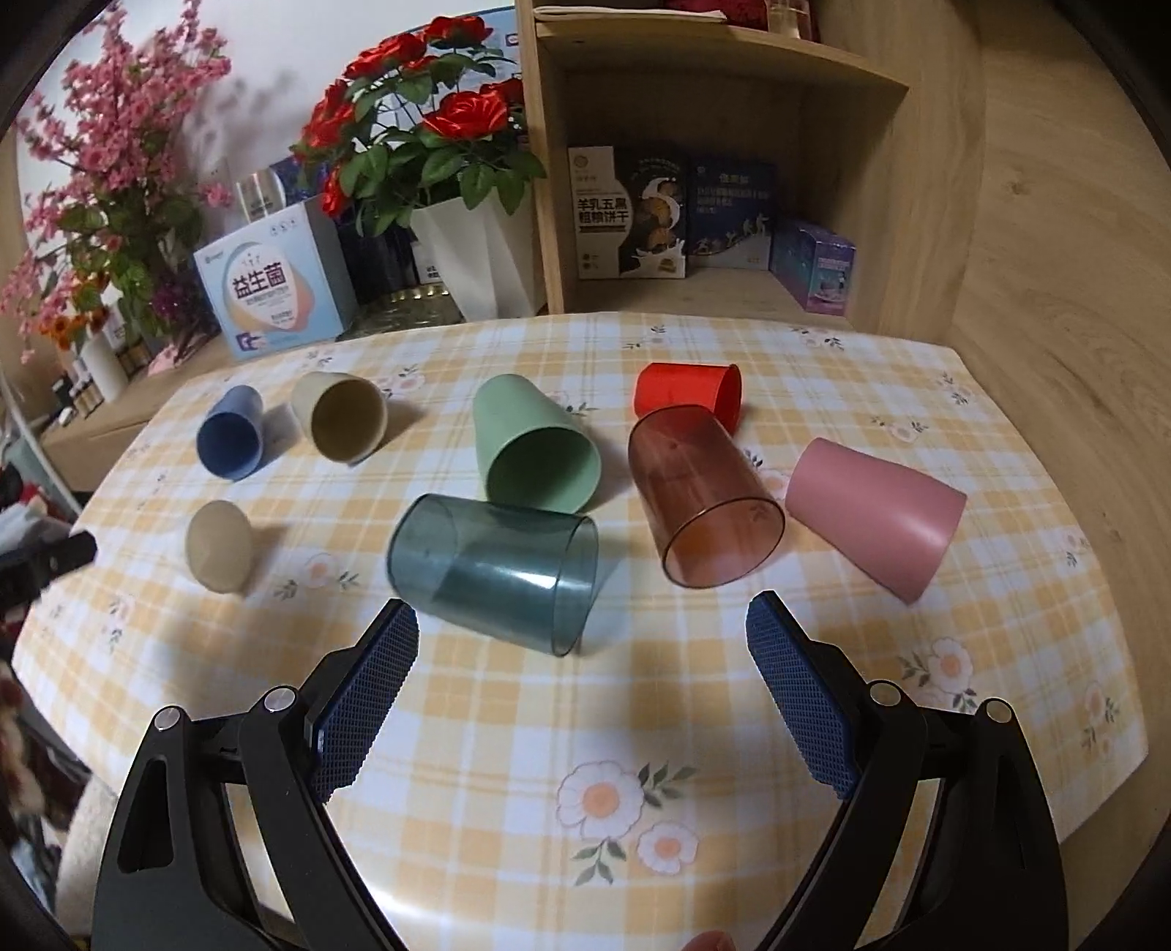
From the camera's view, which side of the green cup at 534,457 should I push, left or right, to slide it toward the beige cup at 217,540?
right
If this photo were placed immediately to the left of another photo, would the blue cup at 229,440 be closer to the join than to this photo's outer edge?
no
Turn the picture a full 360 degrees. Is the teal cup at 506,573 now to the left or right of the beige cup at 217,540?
right
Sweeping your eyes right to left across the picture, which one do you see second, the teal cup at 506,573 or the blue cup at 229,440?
the blue cup
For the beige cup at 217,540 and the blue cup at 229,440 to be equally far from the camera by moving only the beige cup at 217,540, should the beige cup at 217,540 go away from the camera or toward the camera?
away from the camera
